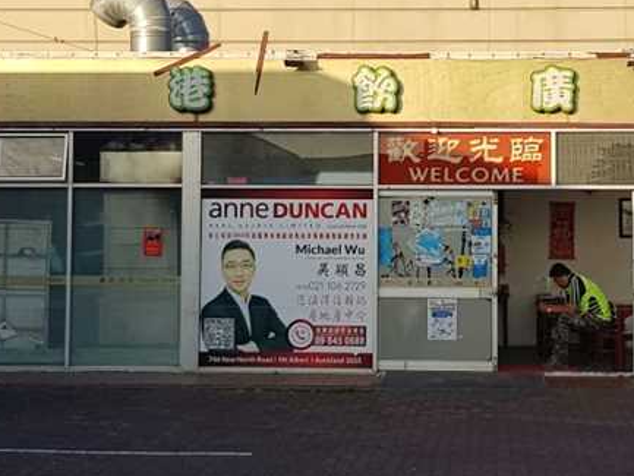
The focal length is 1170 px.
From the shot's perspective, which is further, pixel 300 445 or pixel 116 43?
pixel 116 43

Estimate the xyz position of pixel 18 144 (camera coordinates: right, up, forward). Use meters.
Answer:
(-3.59, 1.13, 14.57)

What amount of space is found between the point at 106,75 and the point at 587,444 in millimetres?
7585

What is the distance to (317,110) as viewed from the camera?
1404cm

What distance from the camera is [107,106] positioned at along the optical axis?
14.3 m

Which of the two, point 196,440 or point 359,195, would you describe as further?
point 359,195

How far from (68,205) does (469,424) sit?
605 cm

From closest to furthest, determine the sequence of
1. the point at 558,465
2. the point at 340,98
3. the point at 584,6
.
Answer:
the point at 558,465 → the point at 340,98 → the point at 584,6

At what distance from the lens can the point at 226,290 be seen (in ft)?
46.7

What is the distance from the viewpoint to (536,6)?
63.5 ft

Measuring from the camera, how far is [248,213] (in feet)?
46.5

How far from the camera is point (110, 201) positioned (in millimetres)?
14448

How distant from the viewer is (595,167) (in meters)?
13.7

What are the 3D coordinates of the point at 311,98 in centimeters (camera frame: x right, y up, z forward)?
(-7, 166, 1405)

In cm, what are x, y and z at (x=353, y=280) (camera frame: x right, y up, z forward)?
(44, -51, 1404)

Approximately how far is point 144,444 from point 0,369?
5.14 metres

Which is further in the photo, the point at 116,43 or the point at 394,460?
the point at 116,43

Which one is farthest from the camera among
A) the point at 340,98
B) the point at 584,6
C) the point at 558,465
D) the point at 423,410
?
the point at 584,6

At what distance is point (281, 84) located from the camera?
1410 cm

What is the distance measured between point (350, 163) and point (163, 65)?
8.32 ft

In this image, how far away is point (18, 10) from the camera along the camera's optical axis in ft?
70.6

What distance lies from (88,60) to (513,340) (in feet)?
24.3

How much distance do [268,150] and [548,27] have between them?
720 cm
